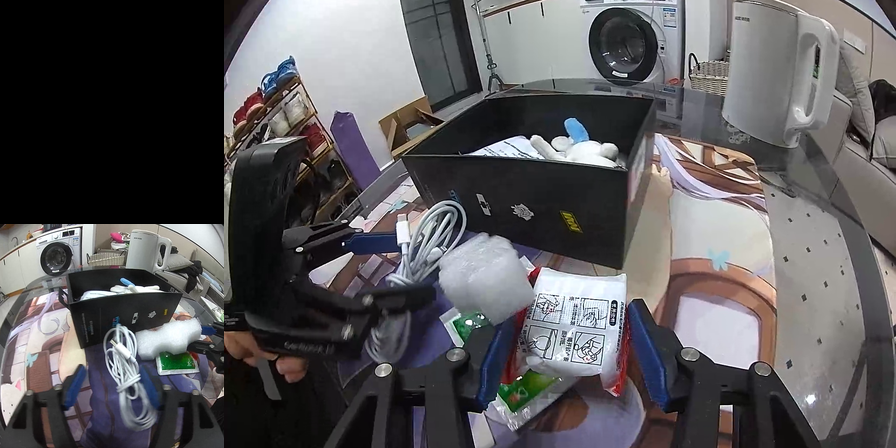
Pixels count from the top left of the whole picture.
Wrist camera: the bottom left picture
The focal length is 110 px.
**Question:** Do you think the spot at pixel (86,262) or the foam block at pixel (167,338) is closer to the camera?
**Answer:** The foam block at pixel (167,338).

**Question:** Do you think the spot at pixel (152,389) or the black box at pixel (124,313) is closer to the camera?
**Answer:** The spot at pixel (152,389).

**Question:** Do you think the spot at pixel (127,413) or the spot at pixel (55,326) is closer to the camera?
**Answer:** The spot at pixel (127,413).

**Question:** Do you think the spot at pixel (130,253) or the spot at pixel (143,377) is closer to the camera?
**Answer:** The spot at pixel (143,377).

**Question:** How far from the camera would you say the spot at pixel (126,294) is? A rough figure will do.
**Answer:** About 107 mm.

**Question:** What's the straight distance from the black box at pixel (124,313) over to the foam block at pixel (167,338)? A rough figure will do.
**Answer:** About 63 mm.

